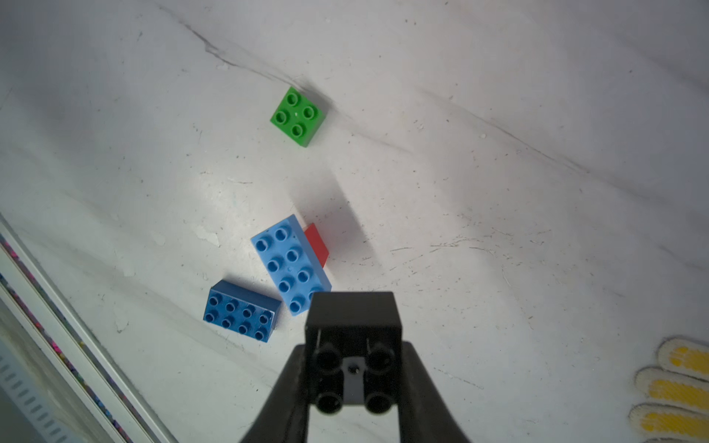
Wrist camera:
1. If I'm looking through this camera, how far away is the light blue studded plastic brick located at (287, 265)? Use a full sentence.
Seen from the camera, the light blue studded plastic brick located at (287, 265) lies at a depth of 18.1 cm.
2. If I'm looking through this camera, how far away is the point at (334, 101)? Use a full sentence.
Seen from the camera, the point at (334, 101) lies at a depth of 21.6 cm.
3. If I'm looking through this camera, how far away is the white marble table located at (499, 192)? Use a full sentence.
Seen from the camera, the white marble table located at (499, 192) lies at a depth of 22.2 cm.
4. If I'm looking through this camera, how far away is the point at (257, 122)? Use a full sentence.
Seen from the camera, the point at (257, 122) lies at a depth of 22.2 cm.
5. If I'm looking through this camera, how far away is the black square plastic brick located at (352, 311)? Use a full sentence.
Seen from the camera, the black square plastic brick located at (352, 311) lies at a depth of 8.5 cm.
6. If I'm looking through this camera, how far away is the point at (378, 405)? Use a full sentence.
Seen from the camera, the point at (378, 405) lies at a depth of 6.8 cm.
